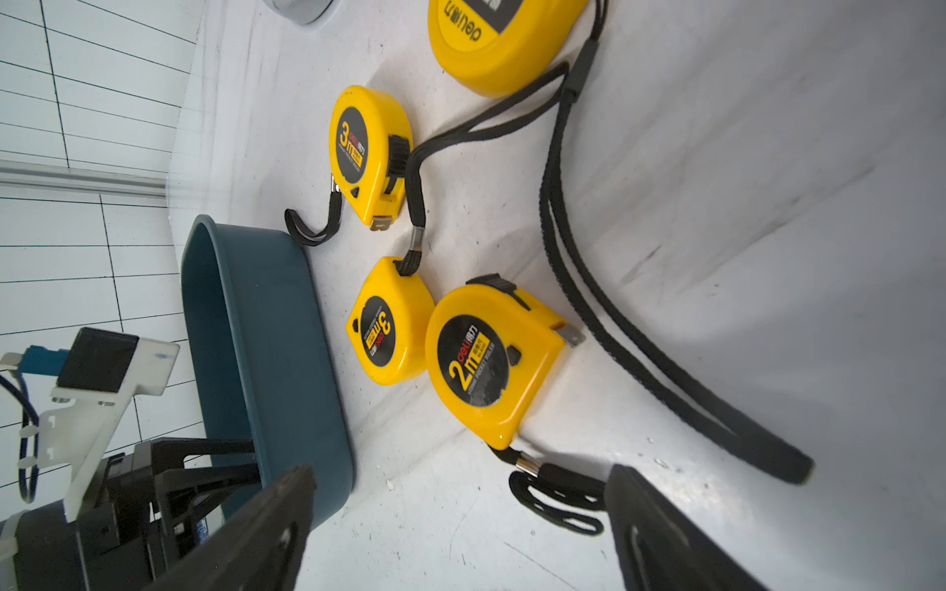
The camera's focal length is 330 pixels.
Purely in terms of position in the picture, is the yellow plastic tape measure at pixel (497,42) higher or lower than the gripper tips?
higher
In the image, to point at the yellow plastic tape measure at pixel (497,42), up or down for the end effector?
up
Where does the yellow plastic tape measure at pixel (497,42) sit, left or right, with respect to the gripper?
right
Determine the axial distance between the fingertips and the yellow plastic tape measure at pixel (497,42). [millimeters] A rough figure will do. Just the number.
70
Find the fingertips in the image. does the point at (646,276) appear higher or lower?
higher
